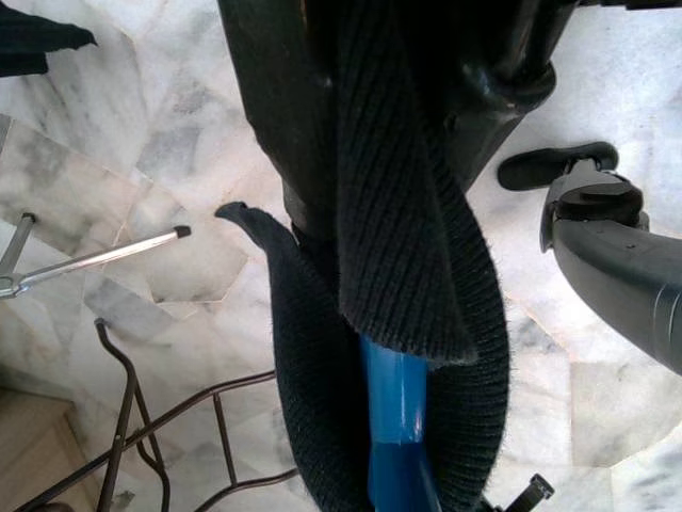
Query: how far apart the point at (326, 441) and the point at (72, 293)
(a) 1.26 m (b) 0.64 m
Result: a
Query: What is the distance between the camera and the point at (234, 244)?
(a) 0.48 m (b) 0.13 m (c) 0.25 m (d) 0.95 m
Result: d
Query: Of the point at (71, 204) and the point at (563, 147), which sits deeper in the scene?
(a) the point at (563, 147) (b) the point at (71, 204)
Result: b
Query: What's the camera depth reading for the point at (326, 441)?
(a) 0.09 m (b) 0.04 m (c) 0.01 m (d) 0.02 m
Result: a
